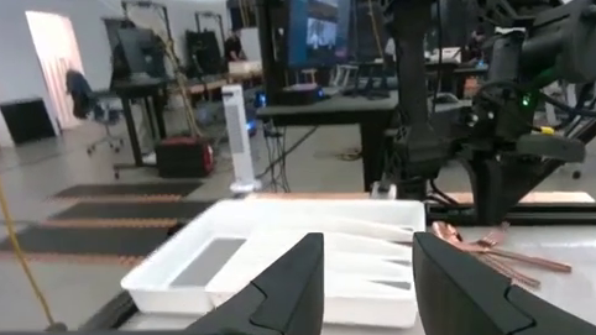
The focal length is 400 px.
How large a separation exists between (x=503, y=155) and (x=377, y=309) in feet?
0.726

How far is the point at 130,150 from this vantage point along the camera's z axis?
5236 mm

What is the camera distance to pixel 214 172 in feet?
14.051

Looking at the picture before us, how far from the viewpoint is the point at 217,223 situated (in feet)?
2.414

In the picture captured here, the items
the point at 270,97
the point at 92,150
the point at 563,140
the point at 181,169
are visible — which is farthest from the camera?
the point at 92,150

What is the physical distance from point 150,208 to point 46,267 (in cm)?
94.8

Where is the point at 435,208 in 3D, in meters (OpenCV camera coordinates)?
(0.260, 0.077, 0.730)

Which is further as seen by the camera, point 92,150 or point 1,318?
point 92,150

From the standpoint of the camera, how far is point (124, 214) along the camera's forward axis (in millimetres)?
3385

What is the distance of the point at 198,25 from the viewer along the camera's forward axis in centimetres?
562.1

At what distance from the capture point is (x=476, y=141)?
0.434 metres

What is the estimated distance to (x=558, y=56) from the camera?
35.4 centimetres

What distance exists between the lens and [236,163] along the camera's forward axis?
3603 millimetres

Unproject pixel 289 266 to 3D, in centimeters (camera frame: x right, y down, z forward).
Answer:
(-0.1, 2.0, 8.1)

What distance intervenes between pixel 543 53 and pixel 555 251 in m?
0.348

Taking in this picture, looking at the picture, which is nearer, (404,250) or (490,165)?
(490,165)

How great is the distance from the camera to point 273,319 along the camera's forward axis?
2.38 inches

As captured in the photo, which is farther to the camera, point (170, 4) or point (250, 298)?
point (170, 4)

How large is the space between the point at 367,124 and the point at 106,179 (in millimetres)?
3883

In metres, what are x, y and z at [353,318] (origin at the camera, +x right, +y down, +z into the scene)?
(0.064, 0.176, 0.457)

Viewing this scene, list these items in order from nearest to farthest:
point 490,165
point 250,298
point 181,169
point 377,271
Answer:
1. point 250,298
2. point 490,165
3. point 377,271
4. point 181,169

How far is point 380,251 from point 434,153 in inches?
7.67

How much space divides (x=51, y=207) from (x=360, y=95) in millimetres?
3404
